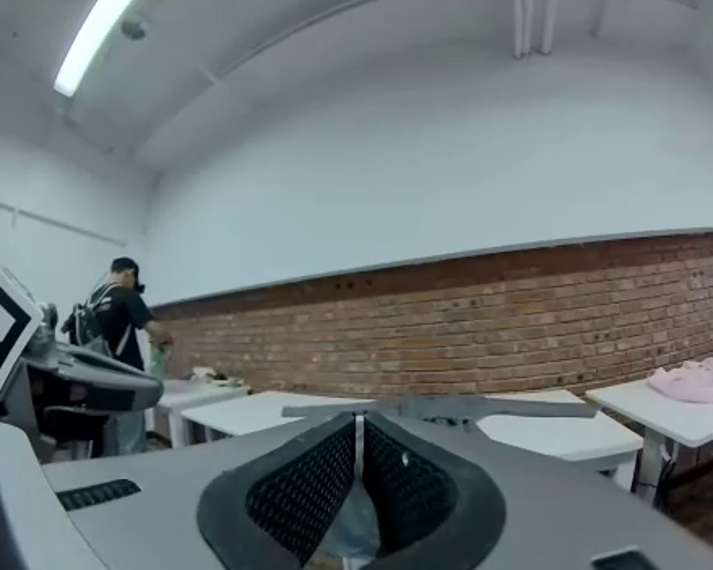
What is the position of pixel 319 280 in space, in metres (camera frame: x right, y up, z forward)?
(-0.228, 0.030, 1.490)

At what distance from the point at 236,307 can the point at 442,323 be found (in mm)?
1443

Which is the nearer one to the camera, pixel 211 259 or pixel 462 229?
pixel 462 229

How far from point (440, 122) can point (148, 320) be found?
1988 millimetres

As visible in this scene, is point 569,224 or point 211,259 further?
point 211,259

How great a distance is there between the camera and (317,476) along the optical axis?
0.245 feet

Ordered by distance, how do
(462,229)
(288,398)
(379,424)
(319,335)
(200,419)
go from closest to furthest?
(379,424), (200,419), (462,229), (288,398), (319,335)

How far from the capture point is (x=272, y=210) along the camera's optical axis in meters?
1.567

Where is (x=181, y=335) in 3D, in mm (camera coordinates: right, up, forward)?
(-1622, -453, 1955)

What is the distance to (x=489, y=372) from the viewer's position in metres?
1.038

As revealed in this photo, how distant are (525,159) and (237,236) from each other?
1832mm

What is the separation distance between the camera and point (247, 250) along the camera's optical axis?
1587mm

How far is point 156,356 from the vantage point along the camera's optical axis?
132.4 centimetres

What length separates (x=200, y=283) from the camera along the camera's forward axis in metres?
1.742

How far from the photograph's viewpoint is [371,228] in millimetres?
1266

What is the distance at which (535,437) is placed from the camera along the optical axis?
0.495 metres

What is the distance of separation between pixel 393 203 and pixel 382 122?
603 millimetres

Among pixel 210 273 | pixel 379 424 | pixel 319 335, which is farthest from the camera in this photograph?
pixel 210 273

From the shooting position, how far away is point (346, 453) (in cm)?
9.3

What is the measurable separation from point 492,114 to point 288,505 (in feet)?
5.501

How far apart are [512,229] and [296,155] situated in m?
1.431

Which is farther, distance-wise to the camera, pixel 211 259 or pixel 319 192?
pixel 211 259

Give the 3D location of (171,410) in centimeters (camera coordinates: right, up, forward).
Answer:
(-93.8, -62.4, 97.7)
